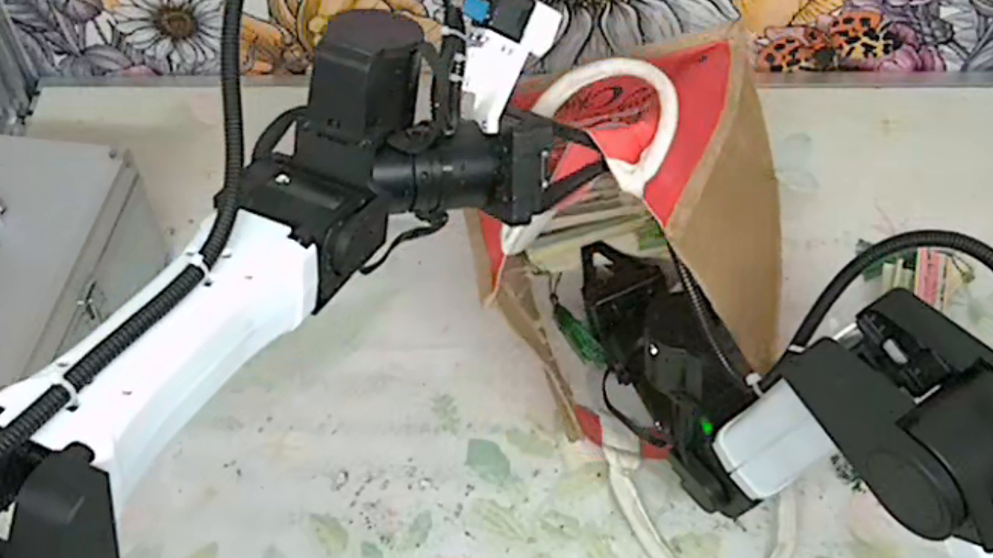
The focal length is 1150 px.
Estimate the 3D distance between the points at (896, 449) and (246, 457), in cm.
56.5
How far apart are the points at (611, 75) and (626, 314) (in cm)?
21.3
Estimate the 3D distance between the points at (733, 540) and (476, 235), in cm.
32.0
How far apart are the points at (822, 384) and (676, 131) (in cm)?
21.9
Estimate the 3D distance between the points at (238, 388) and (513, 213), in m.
0.41
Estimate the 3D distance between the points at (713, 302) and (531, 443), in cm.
23.6
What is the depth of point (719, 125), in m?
0.87
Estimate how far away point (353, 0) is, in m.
1.20
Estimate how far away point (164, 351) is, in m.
0.53
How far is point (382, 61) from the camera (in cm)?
65.1
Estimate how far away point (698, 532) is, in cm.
91.9
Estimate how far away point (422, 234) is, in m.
0.76
